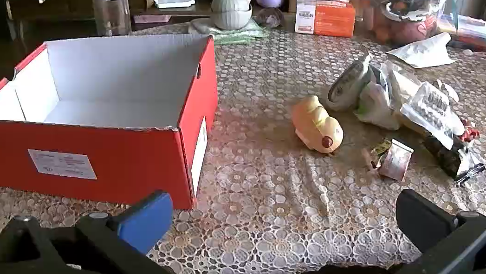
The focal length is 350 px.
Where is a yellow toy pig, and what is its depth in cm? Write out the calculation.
Pixel: (317, 130)
Opposite edges: (295, 103), (335, 150)
Size in the image = √((335 - 295)² + (150 - 103)²) = 62 px
Physical size ≈ 8.0 cm
Depth = focal length × physical size / size in the image = 350 × 8.0 / 62 = 45.2 cm
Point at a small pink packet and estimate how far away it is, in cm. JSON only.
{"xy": [395, 160], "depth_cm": 39.2}
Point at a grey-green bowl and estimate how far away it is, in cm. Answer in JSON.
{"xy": [231, 16], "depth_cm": 72.6}
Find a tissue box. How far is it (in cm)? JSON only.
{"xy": [325, 16], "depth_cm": 74.7}
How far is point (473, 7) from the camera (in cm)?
175.7
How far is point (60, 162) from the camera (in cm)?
30.3
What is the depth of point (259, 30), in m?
0.767
